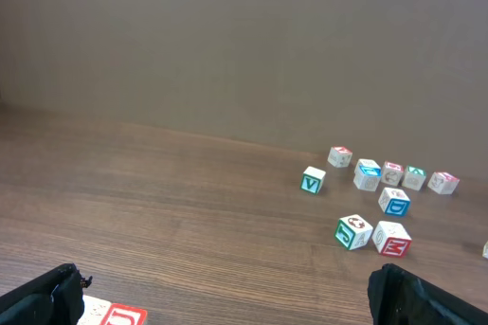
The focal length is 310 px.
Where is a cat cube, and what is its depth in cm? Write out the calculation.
Position in the image: (354, 228)
Edges: (339, 220), (366, 243)
Apparent size = √((366 − 339)² + (243 − 220)²) = 35 px
True size ≈ 4.4 cm
Depth = focal length × true size / apparent size = 310 × 4.4 / 35 = 39.0 cm
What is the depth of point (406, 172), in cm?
54.2
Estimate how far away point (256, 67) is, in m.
0.565
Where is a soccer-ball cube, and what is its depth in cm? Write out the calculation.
Position in the image: (394, 200)
Edges: (392, 214), (396, 188)
Apparent size = √((396 − 392)² + (214 − 188)²) = 26 px
True size ≈ 4.0 cm
Depth = focal length × true size / apparent size = 310 × 4.0 / 26 = 47.7 cm
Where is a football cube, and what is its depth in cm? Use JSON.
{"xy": [442, 184], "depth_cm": 54.0}
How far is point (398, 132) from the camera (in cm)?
59.5
